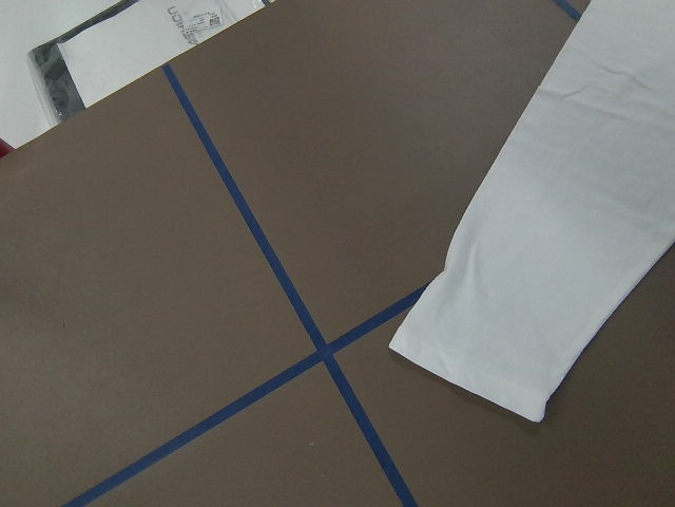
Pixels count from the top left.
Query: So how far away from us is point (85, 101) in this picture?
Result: 71.6 centimeters
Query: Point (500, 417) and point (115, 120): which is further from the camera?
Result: Point (115, 120)
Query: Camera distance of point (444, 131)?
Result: 48.3 centimeters
